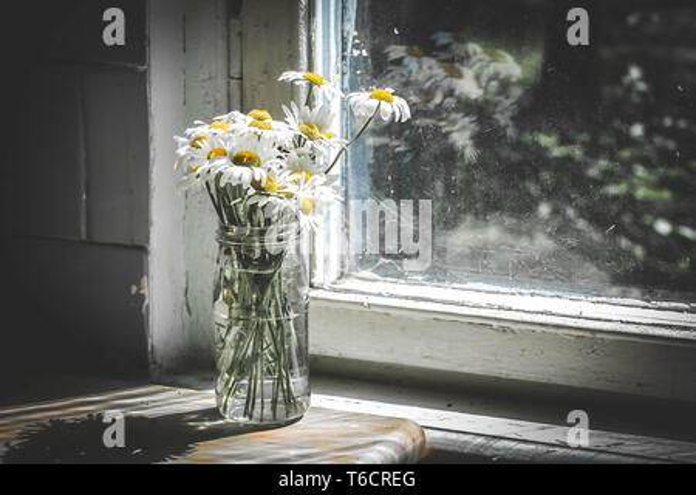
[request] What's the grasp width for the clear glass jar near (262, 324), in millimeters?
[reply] I'd estimate 80 millimeters.
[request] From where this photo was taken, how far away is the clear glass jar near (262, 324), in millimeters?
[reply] Maybe 1274 millimeters.
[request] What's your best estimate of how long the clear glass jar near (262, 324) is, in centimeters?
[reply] I'd guess 17.1 centimeters.
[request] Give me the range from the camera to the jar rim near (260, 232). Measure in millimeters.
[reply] I'd say 1258 millimeters.
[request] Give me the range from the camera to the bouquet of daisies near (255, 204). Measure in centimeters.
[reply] Around 125.4 centimeters.
